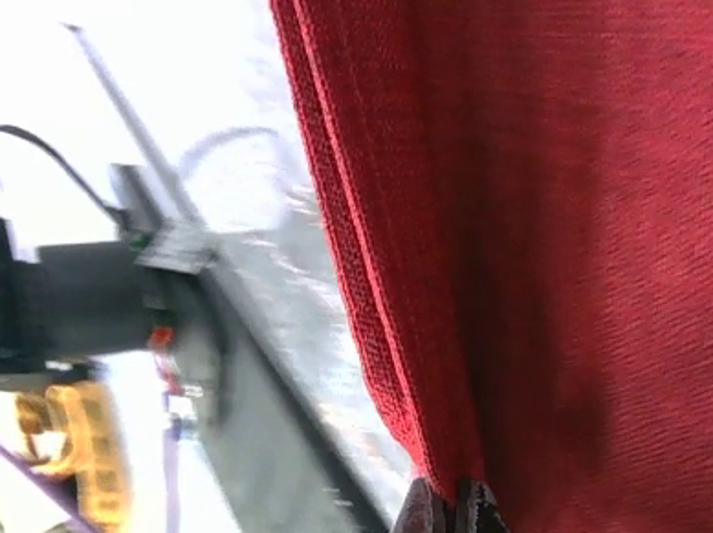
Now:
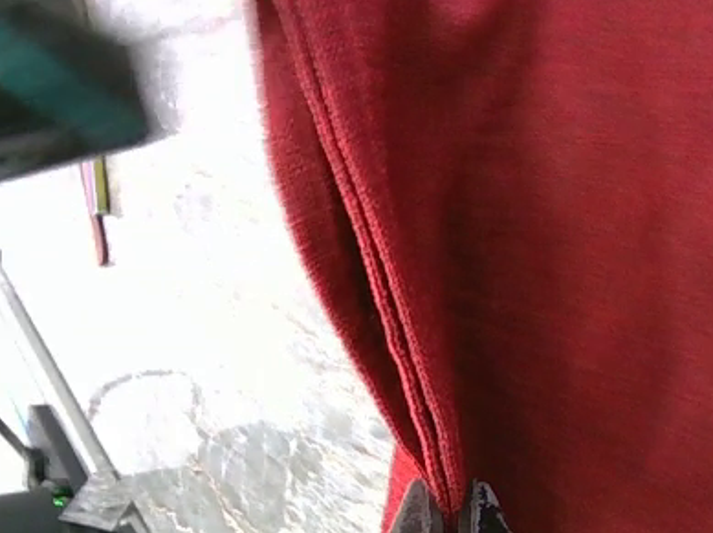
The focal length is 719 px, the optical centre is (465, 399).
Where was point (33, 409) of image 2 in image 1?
[120, 168]
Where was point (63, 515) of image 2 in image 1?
[139, 259]
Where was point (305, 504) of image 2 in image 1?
hidden
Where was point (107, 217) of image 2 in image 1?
out of view
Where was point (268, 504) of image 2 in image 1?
hidden
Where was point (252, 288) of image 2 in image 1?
out of view
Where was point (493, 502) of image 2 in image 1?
on the gripper
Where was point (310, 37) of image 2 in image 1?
out of view
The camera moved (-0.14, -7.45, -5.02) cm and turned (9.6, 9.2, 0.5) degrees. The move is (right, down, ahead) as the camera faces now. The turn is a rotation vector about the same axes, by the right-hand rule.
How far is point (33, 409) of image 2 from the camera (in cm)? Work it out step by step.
In image 1: (120, 168)
Lens distortion: small
Corrected for the turn = (120, 168) rotated by (-9.6, -9.2, -0.5) degrees = (-19, 284)
Shift in y = 284 − 409 = -125 px
Pixels from centre = 284 − 399 = -115 px
Depth = (focal length × move down − pixels from centre × move ahead) ÷ shift = (719 × (-7.45) − (-115) × (-5.02)) ÷ (-125) = (-5356.55 − 577.3) ÷ (-125) = -5933.85 ÷ (-125) = 47.5 cm
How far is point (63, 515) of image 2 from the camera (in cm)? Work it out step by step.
In image 1: (139, 259)
Lens distortion: small
Corrected for the turn = (139, 259) rotated by (-9.6, -9.2, -0.5) degrees = (-5, 378)
Shift in y = 378 − 515 = -137 px
Pixels from centre = 378 − 399 = -21 px
Depth = (focal length × move down − pixels from centre × move ahead) ÷ shift = (719 × (-7.45) − (-21) × (-5.02)) ÷ (-137) = (-5356.55 − 105.42) ÷ (-137) = -5461.97 ÷ (-137) = 39.9 cm
